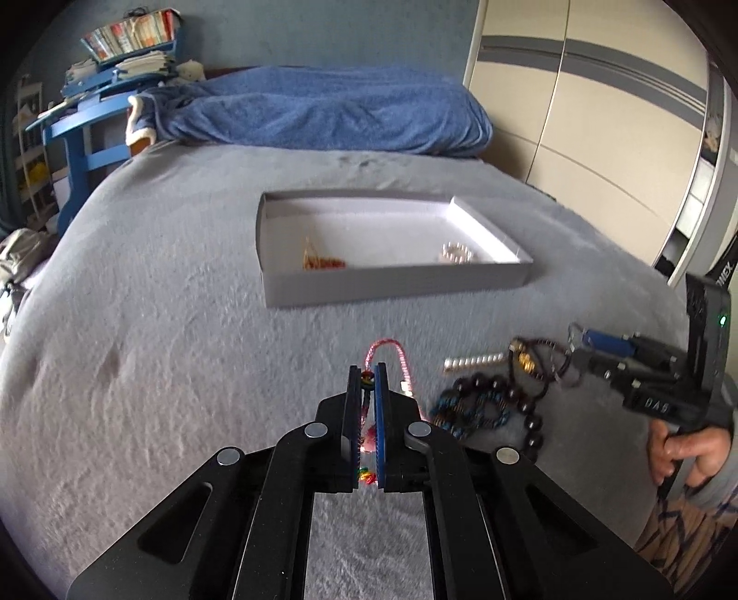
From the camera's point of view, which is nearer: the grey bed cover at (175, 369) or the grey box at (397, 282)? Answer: The grey bed cover.
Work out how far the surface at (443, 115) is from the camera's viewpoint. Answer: 34.3 inches.
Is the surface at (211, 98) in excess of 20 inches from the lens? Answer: Yes.
